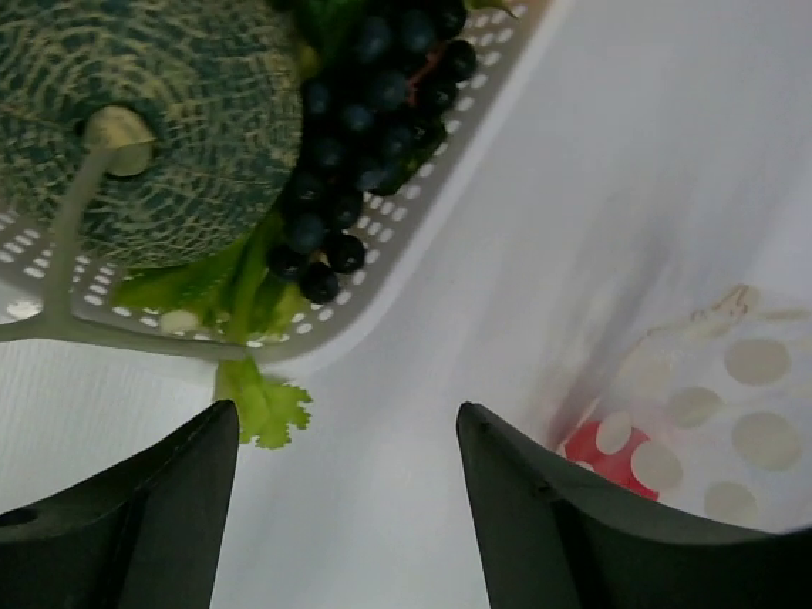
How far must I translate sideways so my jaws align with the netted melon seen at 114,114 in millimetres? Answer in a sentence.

I need to move sideways to line up with the netted melon seen at 114,114, and the move is 72 mm left.

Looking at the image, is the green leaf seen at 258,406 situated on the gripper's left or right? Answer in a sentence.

Measured against the claw, the green leaf seen at 258,406 lies left.

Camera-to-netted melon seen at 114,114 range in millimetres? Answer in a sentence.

The distance from the camera to the netted melon seen at 114,114 is 164 mm.

